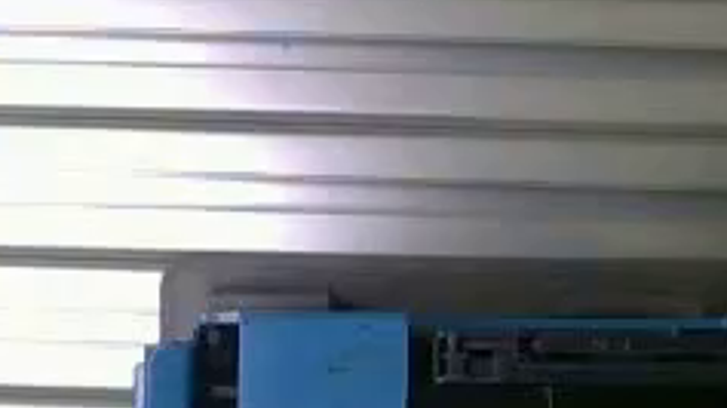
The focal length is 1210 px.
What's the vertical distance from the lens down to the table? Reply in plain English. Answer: The lens's height over the table is 343 millimetres.
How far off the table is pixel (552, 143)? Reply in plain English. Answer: Relative to the table, the height of pixel (552, 143) is 0 millimetres.
